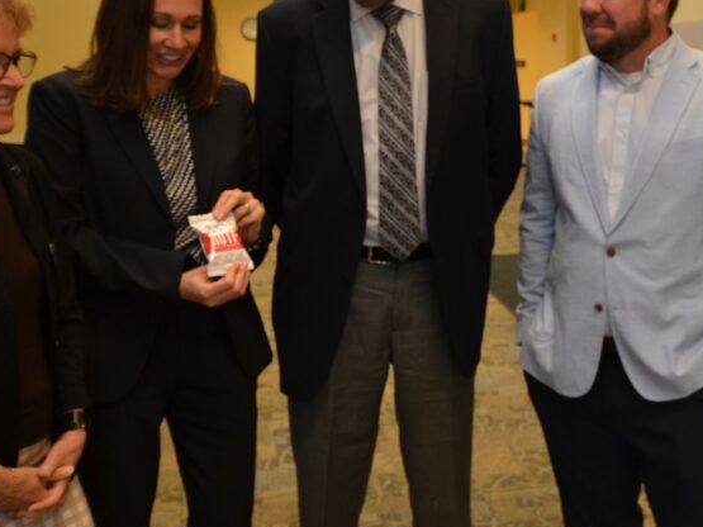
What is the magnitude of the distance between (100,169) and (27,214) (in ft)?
0.71

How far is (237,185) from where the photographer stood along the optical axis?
2014 mm

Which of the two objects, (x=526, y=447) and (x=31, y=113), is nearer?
(x=31, y=113)

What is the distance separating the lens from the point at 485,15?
200cm

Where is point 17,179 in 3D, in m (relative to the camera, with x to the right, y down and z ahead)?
(-0.61, -0.16, 1.75)

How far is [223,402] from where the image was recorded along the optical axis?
202 cm

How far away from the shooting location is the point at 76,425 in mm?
1828

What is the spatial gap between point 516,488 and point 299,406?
1520mm

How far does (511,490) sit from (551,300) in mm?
1553

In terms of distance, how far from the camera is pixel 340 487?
212 centimetres

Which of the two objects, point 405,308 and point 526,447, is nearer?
point 405,308

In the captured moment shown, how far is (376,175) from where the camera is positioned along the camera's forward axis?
1983 mm

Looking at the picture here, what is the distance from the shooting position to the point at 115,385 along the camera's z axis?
193 cm

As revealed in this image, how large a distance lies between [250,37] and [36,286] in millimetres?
14457

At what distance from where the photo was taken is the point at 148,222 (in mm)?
1926

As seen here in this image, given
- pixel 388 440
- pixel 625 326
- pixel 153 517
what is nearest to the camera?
pixel 625 326

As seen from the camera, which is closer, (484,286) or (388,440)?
(484,286)

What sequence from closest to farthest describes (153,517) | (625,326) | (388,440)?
(625,326)
(153,517)
(388,440)

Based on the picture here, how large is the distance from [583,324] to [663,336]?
0.55 ft

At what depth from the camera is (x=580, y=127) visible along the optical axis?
1.91 metres

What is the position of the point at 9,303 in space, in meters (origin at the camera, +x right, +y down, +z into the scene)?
(-0.59, 0.07, 1.65)

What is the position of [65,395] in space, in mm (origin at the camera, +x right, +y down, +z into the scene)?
(-542, 251, 1821)

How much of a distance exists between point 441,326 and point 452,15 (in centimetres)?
69
